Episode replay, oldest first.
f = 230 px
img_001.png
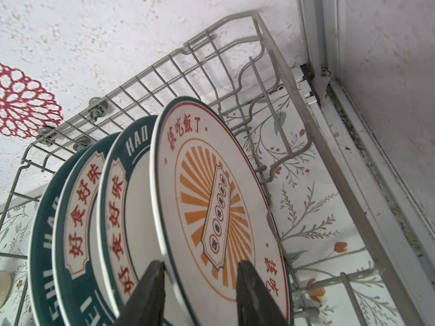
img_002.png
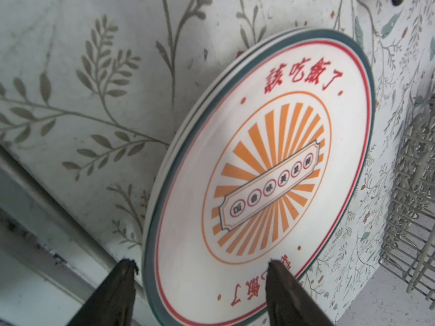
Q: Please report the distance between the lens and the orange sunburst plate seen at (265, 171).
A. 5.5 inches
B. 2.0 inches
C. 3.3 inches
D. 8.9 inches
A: A
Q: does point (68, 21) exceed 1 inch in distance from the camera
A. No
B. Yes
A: B
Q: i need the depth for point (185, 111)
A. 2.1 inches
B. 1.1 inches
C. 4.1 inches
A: C
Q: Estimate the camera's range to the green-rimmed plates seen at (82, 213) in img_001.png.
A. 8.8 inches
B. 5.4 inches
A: B
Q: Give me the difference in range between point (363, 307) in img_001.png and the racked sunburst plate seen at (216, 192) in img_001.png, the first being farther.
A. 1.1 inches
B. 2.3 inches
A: A
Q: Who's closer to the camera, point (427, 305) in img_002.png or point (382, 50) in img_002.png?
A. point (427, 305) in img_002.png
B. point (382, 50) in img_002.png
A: B
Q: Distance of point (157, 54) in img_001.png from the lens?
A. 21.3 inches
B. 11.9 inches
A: B
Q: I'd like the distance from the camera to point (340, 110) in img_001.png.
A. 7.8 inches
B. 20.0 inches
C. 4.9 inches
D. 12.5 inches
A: D
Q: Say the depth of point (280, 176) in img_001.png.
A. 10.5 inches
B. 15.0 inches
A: A
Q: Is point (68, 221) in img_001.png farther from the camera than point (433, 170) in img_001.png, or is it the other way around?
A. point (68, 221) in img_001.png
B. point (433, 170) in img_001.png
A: B
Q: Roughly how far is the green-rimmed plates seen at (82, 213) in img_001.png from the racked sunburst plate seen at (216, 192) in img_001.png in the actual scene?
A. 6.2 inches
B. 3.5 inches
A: B
